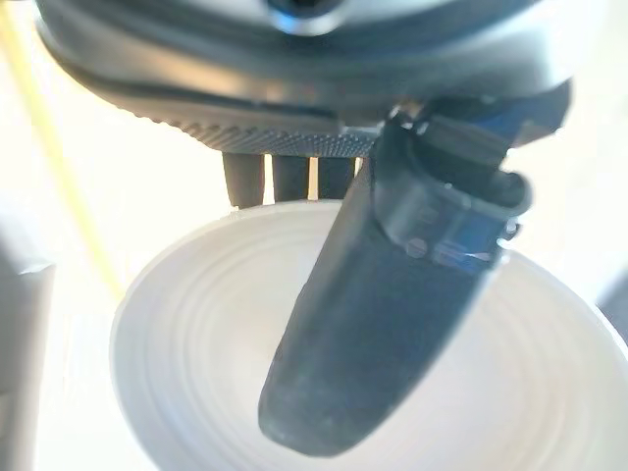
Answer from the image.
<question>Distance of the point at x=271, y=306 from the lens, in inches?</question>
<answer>Approx. 5.9 inches</answer>
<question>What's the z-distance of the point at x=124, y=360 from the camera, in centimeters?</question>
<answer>Approx. 13.6 centimeters</answer>
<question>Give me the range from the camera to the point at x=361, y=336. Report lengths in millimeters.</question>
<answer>Approx. 69 millimeters</answer>
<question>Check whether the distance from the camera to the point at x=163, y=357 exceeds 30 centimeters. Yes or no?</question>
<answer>No</answer>
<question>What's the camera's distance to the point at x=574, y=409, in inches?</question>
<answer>Approx. 5.0 inches</answer>
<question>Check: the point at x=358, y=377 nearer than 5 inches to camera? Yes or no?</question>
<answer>Yes</answer>
